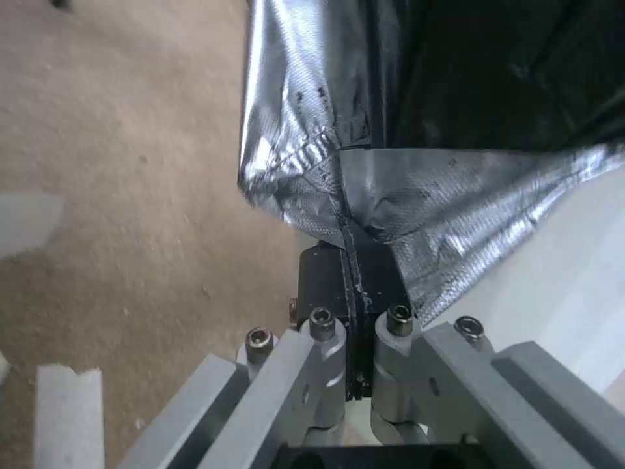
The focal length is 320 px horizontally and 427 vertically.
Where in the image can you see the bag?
(410, 189)

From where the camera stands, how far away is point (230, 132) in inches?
27.38

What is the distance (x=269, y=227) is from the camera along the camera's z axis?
0.59 meters
